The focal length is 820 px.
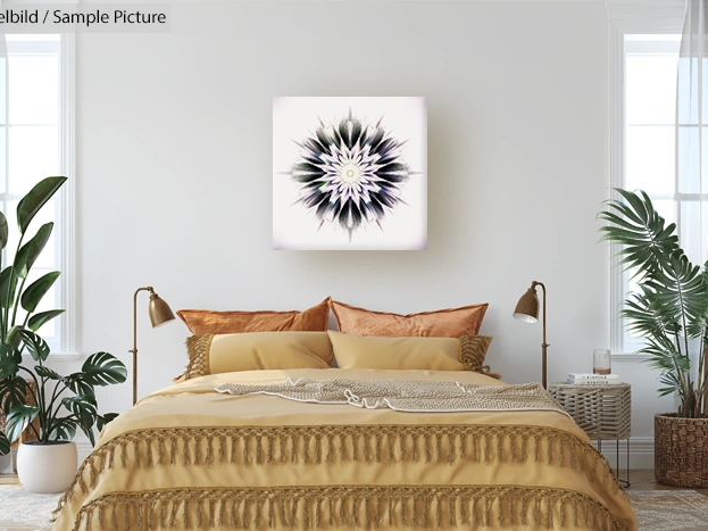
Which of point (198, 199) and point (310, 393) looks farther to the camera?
point (198, 199)

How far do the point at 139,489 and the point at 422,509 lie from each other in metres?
1.02

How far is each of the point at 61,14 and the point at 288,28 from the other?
57.4 inches

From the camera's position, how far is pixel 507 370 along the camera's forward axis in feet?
17.3

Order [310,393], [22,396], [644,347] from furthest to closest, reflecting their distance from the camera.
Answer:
[644,347] → [22,396] → [310,393]

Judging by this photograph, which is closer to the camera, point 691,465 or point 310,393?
point 310,393

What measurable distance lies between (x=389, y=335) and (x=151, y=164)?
188cm

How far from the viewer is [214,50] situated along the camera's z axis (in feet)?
17.2

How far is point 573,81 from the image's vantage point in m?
5.29

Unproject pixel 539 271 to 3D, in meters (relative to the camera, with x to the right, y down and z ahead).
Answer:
(1.19, 0.04, 5.27)

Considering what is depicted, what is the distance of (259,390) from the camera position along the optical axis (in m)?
3.60

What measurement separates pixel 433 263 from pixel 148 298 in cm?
185

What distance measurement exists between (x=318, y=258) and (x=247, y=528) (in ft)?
8.31

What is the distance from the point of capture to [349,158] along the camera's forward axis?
5.15 m

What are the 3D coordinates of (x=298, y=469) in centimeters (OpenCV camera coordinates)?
(-20, 75, 299)

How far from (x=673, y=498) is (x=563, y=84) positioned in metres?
2.60

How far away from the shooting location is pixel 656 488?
4.74 metres

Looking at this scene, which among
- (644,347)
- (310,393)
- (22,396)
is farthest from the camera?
(644,347)

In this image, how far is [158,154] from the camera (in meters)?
5.21

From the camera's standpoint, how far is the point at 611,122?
5.27 m

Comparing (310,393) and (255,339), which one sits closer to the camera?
(310,393)

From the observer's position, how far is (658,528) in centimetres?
384

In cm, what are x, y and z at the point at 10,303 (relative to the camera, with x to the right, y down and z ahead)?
(-195, 21, 459)
